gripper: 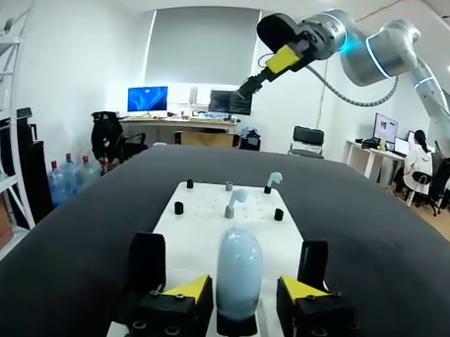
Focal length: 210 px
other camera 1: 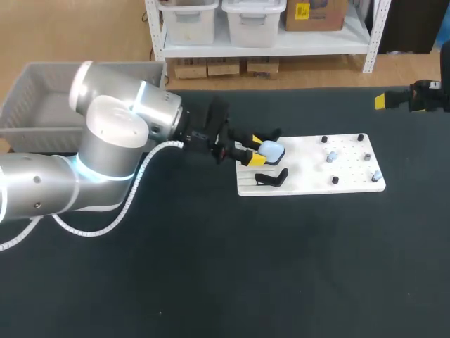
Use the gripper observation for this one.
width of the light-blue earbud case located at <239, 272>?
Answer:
about 2.1 cm
